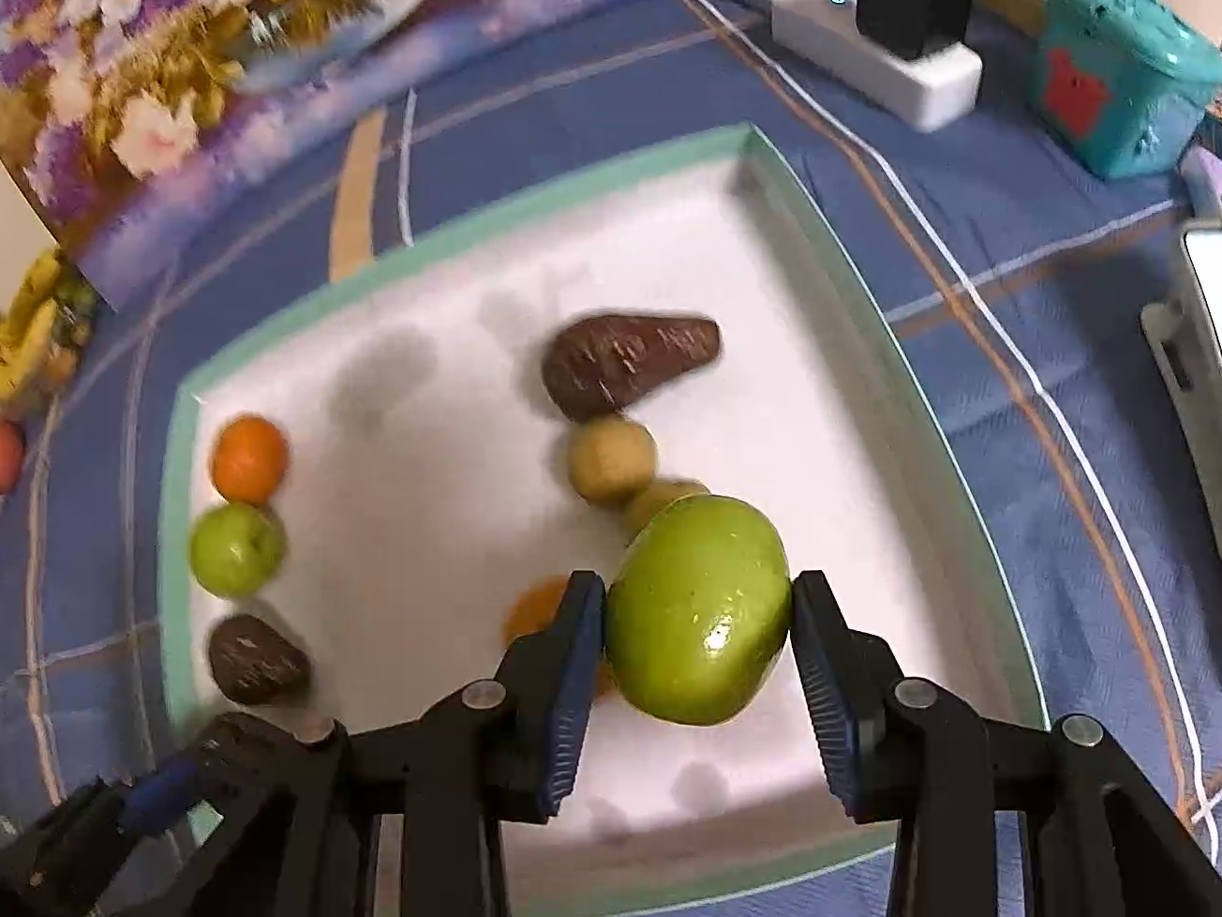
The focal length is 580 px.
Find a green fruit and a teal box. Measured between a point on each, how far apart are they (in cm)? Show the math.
Green fruit: pixel (696, 600), depth ≈ 10.1 cm
Teal box: pixel (1124, 76), depth ≈ 15.1 cm
Offset in the image plane ≈ 25.2 cm
Depth offset = 15.1 - 10.1 = 5.0 cm
Total distance = √(offset in the image plane² + depth offset²) = √(25.2² + 5.0²) = 25.7 cm
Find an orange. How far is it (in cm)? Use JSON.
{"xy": [249, 457], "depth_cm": 17.4}
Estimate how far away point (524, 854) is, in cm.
13.6
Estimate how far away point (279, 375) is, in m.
0.215
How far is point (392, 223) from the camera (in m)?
0.235
